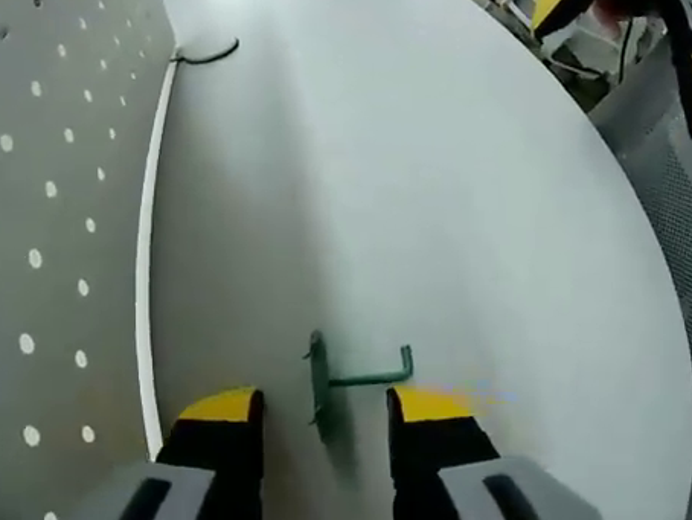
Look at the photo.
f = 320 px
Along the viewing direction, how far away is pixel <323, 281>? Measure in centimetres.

Roughly 14.5 cm.

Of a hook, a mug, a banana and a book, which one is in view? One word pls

Hook

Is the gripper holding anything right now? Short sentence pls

No, the jaws are open and not gripping anything.

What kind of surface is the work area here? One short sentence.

It's a smooth, plain white or light grey surface.

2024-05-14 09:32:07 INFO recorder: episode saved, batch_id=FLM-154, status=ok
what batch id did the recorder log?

Batch id FLM-154

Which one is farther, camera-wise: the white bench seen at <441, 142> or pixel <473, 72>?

Pixel <473, 72>.

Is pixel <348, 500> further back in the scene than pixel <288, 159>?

Nope.

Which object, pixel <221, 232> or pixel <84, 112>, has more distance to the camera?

Pixel <221, 232>.

